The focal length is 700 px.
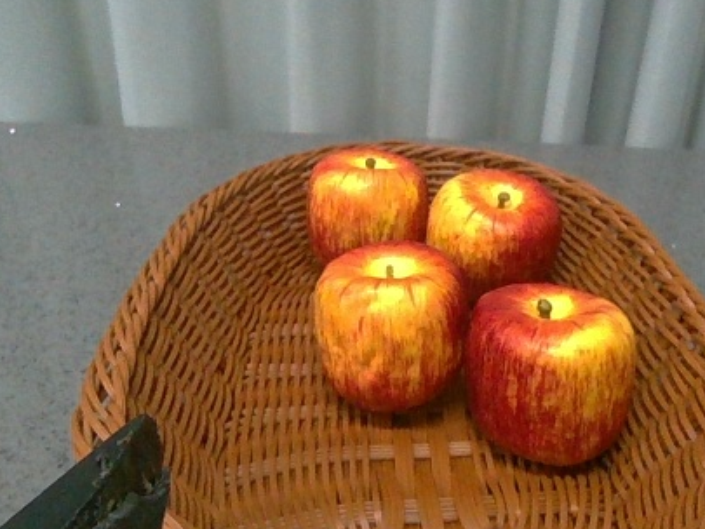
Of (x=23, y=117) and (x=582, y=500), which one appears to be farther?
(x=23, y=117)

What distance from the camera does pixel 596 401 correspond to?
25.0 centimetres

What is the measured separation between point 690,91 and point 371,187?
0.418 m

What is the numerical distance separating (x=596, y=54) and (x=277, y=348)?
0.442 metres

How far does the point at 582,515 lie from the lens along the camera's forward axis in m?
0.249

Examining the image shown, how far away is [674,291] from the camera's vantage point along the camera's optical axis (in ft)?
0.963

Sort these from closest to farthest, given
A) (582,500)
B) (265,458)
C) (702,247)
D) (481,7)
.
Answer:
(582,500) → (265,458) → (702,247) → (481,7)

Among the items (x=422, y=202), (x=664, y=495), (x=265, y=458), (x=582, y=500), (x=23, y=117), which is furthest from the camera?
(x=23, y=117)

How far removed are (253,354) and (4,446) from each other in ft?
0.376

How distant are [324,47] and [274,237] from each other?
0.969ft

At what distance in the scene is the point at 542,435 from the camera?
255mm

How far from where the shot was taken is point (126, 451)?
87 millimetres

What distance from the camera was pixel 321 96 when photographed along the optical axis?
2.166 ft

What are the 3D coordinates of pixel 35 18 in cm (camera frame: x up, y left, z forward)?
(22.9, 29.4, 65.6)

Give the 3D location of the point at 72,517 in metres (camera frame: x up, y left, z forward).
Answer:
(-0.027, 0.030, 0.075)

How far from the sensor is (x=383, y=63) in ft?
2.172

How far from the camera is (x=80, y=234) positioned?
1.586ft

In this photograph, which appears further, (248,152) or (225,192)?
(248,152)

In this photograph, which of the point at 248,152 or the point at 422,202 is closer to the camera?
the point at 422,202

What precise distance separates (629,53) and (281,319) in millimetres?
448

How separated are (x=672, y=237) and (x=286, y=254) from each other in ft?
0.900

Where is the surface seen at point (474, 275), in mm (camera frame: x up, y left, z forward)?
(-6, -61, 344)

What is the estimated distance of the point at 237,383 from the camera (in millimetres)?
317
